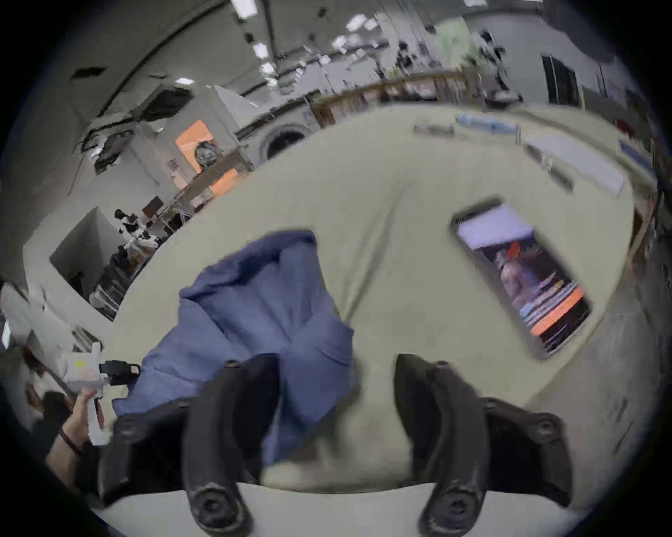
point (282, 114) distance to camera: 1.13 m
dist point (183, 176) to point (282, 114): 5.96 m
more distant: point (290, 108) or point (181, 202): Point (181, 202)
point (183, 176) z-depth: 4.65 m
